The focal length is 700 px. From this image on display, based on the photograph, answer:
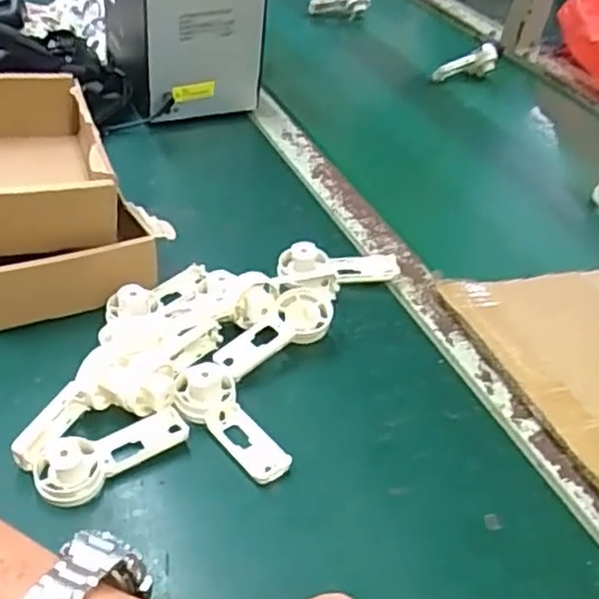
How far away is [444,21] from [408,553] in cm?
103.4

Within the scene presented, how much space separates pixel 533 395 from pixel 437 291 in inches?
4.72

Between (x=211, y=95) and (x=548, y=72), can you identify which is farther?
(x=548, y=72)

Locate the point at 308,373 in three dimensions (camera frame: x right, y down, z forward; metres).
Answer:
(0.006, 0.052, 0.483)

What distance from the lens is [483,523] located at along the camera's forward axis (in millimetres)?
406

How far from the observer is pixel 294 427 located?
44.0 centimetres

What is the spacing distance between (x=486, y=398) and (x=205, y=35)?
1.496 ft

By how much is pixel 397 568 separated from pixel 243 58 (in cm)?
54.7

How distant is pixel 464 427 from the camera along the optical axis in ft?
1.52

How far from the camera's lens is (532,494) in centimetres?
42.9

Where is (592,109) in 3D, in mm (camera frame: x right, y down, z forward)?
(367, -237, 971)

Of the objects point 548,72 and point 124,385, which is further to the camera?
point 548,72

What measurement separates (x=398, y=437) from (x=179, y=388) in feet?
0.47

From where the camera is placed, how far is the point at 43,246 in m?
0.47

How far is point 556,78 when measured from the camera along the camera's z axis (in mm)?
1057

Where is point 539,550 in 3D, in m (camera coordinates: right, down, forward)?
(0.132, 0.140, 0.397)

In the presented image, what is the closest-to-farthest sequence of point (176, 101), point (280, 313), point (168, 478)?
point (168, 478) < point (280, 313) < point (176, 101)

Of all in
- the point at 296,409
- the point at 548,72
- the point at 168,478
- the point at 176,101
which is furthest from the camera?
the point at 548,72

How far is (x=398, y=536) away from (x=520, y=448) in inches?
4.44

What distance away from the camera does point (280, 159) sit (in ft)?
2.37

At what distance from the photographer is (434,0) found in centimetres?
127.6

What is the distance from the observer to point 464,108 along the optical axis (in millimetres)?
981

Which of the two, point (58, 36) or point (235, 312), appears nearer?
point (235, 312)
